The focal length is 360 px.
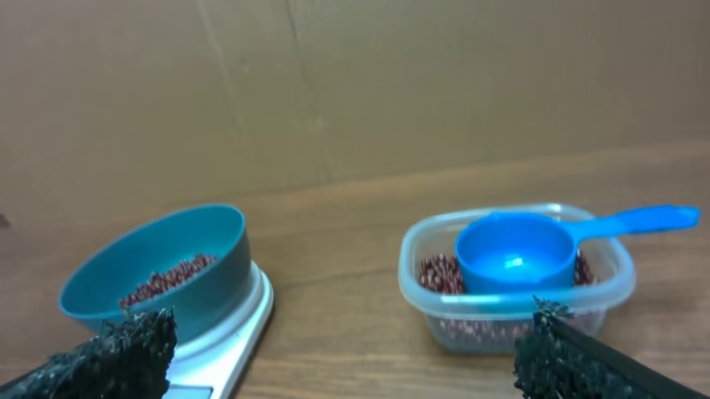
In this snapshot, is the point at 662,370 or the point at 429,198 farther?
the point at 429,198

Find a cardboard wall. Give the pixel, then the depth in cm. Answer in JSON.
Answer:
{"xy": [332, 77], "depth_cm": 57.8}

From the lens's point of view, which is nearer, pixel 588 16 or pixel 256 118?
pixel 588 16

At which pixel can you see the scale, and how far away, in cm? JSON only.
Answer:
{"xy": [246, 325], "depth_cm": 34.1}

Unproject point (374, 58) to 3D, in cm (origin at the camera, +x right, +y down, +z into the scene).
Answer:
(3.4, -21.6, 55.6)

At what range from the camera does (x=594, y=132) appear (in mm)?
548

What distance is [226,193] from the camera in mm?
709

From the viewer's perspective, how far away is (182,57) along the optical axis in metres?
0.604

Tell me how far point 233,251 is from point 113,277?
160 millimetres

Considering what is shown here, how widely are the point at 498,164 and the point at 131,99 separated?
65.8cm

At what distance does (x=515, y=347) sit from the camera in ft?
0.879

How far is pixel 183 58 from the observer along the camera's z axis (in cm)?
60.4

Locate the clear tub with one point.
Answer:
(422, 276)

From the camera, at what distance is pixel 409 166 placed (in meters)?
0.622

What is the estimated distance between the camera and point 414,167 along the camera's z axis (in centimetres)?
62.2

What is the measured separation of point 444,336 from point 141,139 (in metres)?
0.666

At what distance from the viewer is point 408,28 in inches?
20.82

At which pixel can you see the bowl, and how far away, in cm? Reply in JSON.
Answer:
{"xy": [166, 266], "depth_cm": 41.0}

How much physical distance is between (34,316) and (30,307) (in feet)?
0.116

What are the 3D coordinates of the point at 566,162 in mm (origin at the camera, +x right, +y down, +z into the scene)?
(321, -53, 536)

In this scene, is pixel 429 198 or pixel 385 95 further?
pixel 385 95
